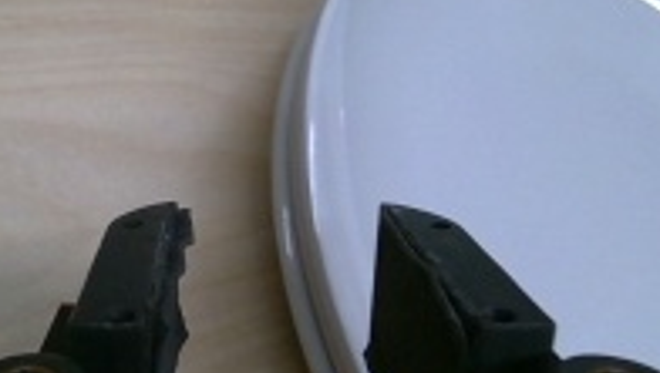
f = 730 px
Q1. How far is the spot at pixel <139, 230> from me, looking through this camera in centimeters?
A1. 9.1

Q2. What's the distance between the plates at <597, 166> and the spot at pixel <170, 173> in centimeters?
A2. 12.5

Q3. From where the camera is, is the plates at <597, 166> the more distant one compared to the spot at pixel <314, 156>? Yes or no?
A3. yes

Q4. Along the viewing direction, how far away is the spot at pixel <106, 95> in centimeters?
A4. 15.2

